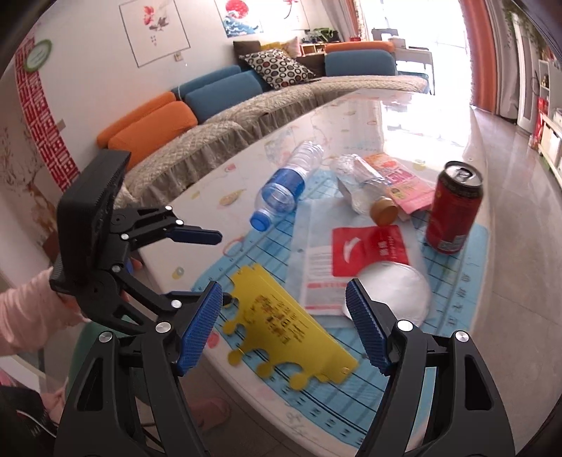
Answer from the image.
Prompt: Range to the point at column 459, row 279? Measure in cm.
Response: About 19.3 cm.

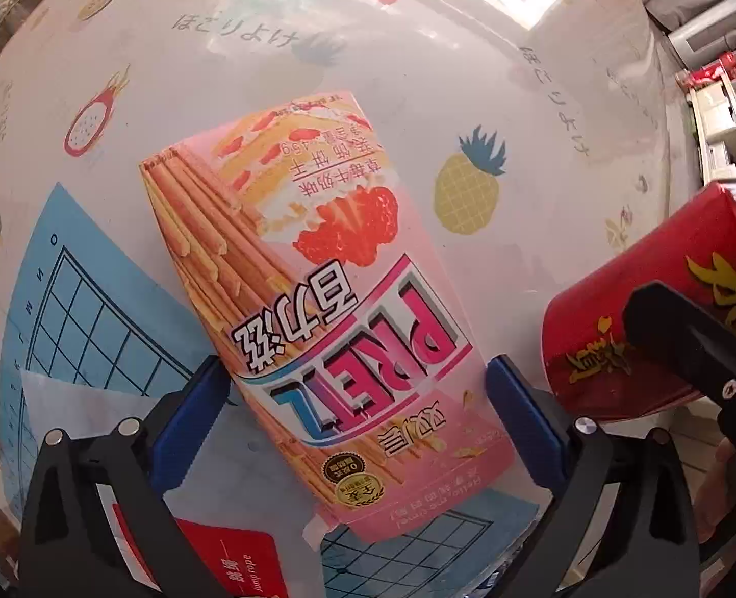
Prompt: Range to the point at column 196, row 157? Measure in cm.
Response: About 8.3 cm.

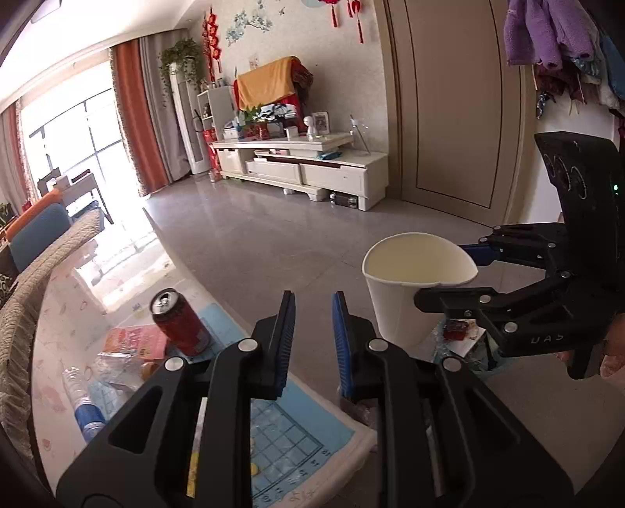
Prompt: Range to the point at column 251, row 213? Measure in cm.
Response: About 167.6 cm.

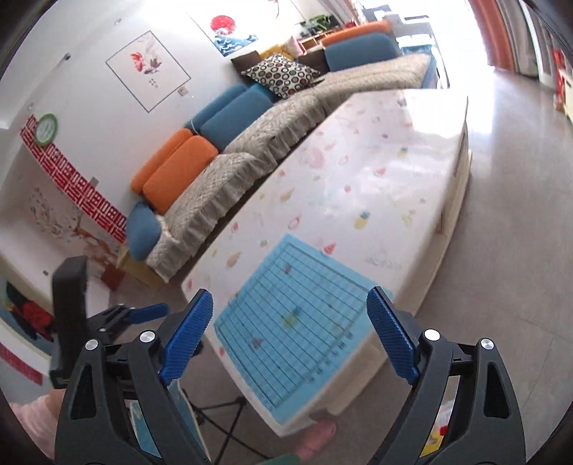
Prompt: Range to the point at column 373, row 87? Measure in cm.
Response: About 107.5 cm.

